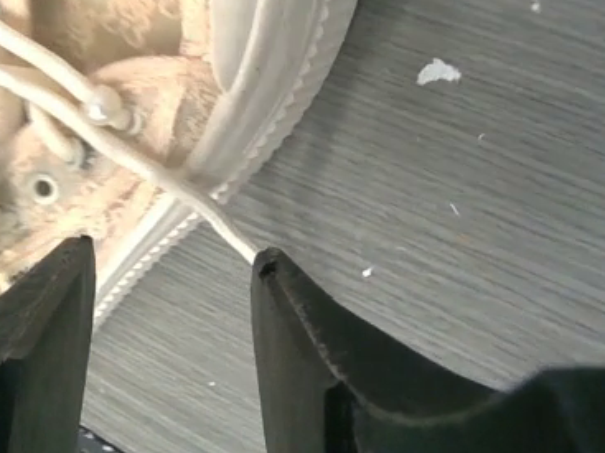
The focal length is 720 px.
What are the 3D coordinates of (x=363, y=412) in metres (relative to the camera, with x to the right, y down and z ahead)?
(0.005, 0.016, 0.065)

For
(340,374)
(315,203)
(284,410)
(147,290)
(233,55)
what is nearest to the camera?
(340,374)

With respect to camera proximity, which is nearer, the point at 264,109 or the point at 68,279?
the point at 68,279

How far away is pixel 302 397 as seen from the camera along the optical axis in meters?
0.092

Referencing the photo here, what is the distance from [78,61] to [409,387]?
13.9 cm

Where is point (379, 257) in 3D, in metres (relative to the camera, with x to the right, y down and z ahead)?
(0.021, 0.009, 0.215)

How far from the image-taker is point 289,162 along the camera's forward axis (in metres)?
0.211

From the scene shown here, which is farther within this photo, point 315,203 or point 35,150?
point 315,203

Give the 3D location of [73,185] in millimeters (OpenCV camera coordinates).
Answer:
(-59, -10, 176)

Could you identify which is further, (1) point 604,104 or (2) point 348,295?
(2) point 348,295

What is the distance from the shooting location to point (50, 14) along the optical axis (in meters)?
0.177

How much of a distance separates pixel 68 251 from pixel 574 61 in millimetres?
123

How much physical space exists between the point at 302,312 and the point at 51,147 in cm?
9.2

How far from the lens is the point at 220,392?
0.849 feet

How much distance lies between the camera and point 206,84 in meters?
0.159

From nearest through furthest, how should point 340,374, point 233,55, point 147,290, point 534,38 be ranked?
point 340,374 → point 233,55 → point 534,38 → point 147,290

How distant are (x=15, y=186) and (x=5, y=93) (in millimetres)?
25

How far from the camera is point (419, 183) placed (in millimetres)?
201

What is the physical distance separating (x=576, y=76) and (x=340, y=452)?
134 millimetres

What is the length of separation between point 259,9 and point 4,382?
3.84 inches

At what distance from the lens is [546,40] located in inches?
6.91

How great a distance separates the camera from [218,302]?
0.793ft

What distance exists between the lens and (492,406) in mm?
46
